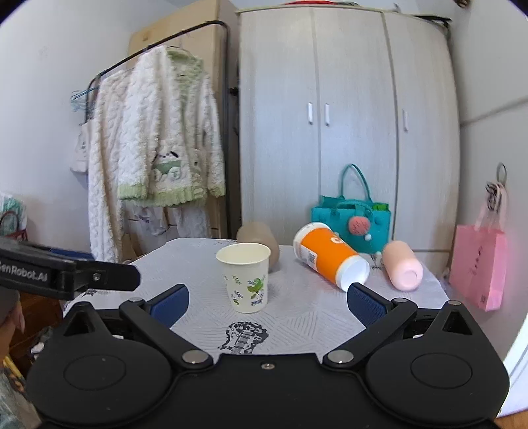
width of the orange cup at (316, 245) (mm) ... 67
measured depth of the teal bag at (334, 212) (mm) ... 849
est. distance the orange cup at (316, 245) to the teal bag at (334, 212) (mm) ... 469
